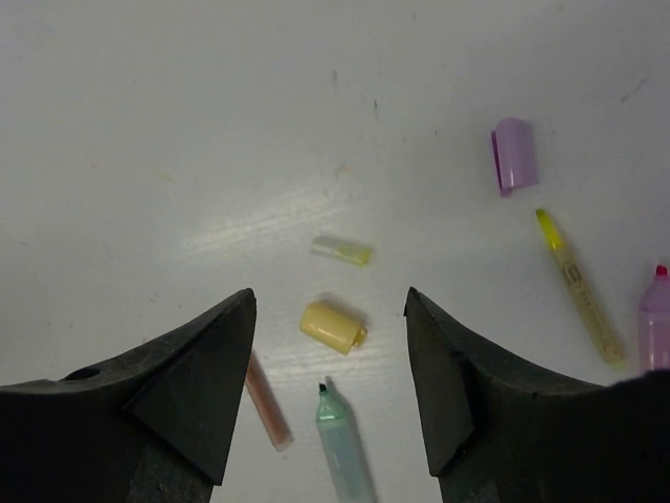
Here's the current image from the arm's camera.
Input: Suppose the purple cap located at (513, 133) stays put and the yellow pen cap located at (327, 325) is blown away from it. Would the yellow pen cap located at (327, 325) drift to the right in the photo?
Output: no
Input: Suppose a calibration error shifted a marker from the purple cap located at (513, 133) to the yellow pen cap located at (327, 325). In which direction is the shift, right or left?
Output: left
